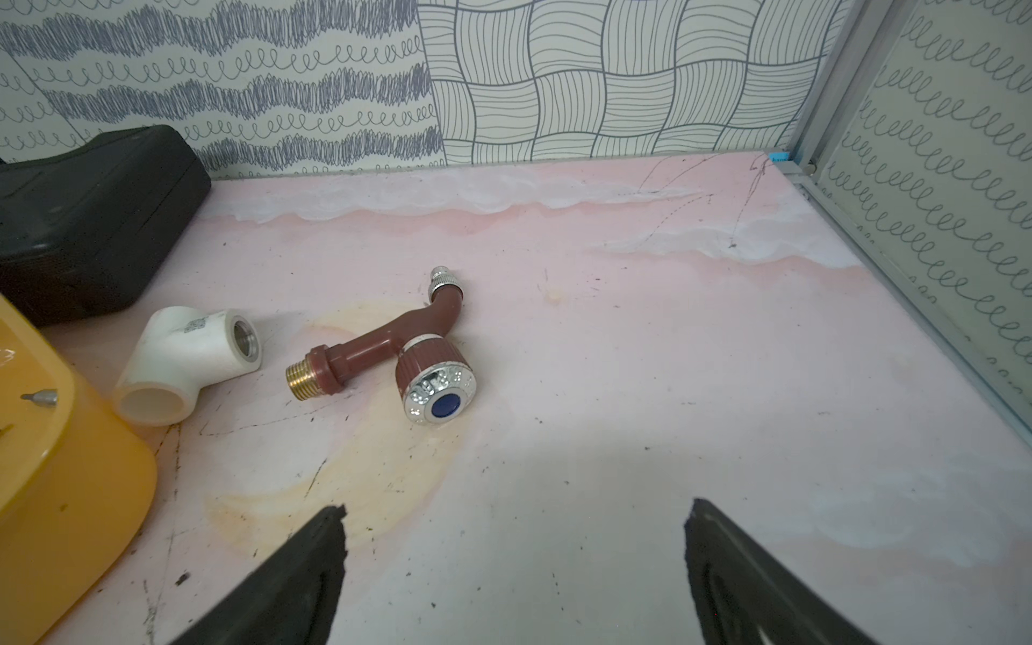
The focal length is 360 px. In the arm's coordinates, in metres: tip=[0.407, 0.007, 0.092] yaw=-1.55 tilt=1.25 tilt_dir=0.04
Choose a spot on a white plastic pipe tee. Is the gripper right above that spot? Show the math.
White plastic pipe tee: pixel (195, 350)
Spot straight below the gripper: (523, 586)
Offset right in the picture ≈ -0.179 m
Offset up in the picture ≈ 0.095 m
Picture right, in the arm's axes = (cos(yaw), sin(yaw)) = (cos(-1.55), sin(-1.55)) = (0.021, -1.000)
Picture up, in the arm's axes = (-sin(yaw), cos(yaw)) = (1.000, 0.021)
Move = offset right · picture right + offset up · picture up = -0.179 · (0.021, -1.000) + 0.095 · (1.000, 0.021) = (0.091, 0.181) m
Target = tip + move = (0.407, 0.007) + (0.091, 0.181) = (0.498, 0.188) m
Distance to move = √(0.091² + 0.181²) = 0.203 m
Lined up (within 0.02 m)? 0.203 ≥ 0.02, so no
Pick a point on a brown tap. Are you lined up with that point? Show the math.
Brown tap: pixel (435, 377)
Spot straight below the gripper: (523, 586)
Offset right in the picture ≈ -0.041 m
Offset up in the picture ≈ 0.072 m
Picture right, in the arm's axes = (cos(yaw), sin(yaw)) = (cos(-1.55), sin(-1.55)) = (0.021, -1.000)
Picture up, in the arm's axes = (-sin(yaw), cos(yaw)) = (1.000, 0.021)
Move = offset right · picture right + offset up · picture up = -0.041 · (0.021, -1.000) + 0.072 · (1.000, 0.021) = (0.071, 0.043) m
Target = tip + move = (0.407, 0.007) + (0.071, 0.043) = (0.478, 0.050) m
Distance to move = √(0.071² + 0.043²) = 0.083 m
Lined up (within 0.02 m)? 0.083 ≥ 0.02, so no
